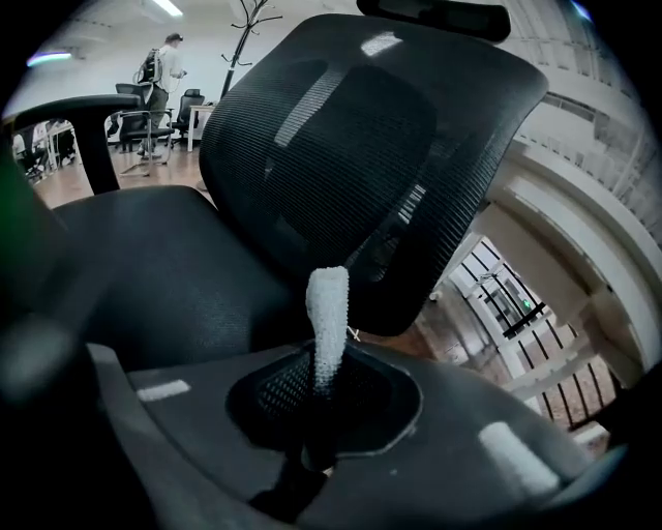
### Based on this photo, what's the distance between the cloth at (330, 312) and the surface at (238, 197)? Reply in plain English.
Just about 23.9 centimeters.

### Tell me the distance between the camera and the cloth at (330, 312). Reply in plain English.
It's roughly 8.8 centimeters from the lens.

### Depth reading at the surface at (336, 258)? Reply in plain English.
The camera is 17.4 centimeters from the surface at (336, 258).

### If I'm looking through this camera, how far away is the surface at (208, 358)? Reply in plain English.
Looks like 9.6 centimeters.

